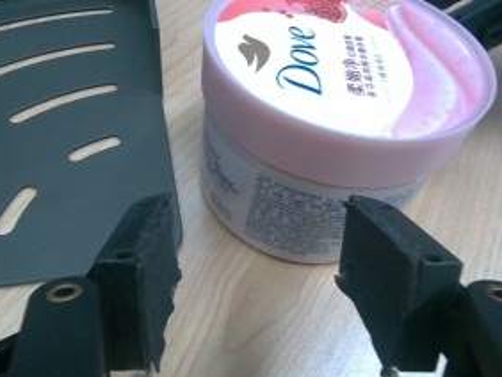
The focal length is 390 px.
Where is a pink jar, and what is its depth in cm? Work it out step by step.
Pixel: (351, 89)
Edges: (205, 131), (469, 131)
Size in pixels = 469 − 205 = 264 px
Actual size ≈ 8.1 cm
Distance from the camera = focal length × actual size / size in pixels = 390 × 8.1 / 264 = 12.0 cm
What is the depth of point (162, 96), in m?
0.209
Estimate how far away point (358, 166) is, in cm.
10.9
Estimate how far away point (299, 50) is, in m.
0.122
